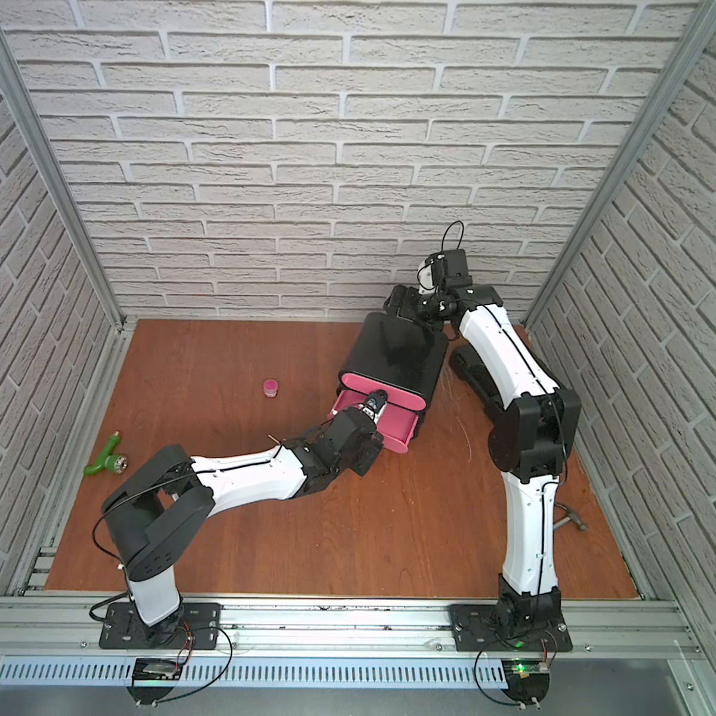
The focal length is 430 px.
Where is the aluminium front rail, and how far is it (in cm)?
(258, 630), 76.7 cm
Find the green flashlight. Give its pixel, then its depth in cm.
(107, 457), 93.0 cm
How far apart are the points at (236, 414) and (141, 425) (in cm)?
22.3
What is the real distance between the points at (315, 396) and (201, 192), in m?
0.54
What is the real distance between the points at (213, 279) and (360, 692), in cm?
95.1
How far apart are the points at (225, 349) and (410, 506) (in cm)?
61.0
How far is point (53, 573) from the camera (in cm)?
81.6
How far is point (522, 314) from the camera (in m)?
1.25
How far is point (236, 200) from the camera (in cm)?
99.6
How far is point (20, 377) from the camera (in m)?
0.84
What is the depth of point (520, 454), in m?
0.60
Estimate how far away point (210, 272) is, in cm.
114.6
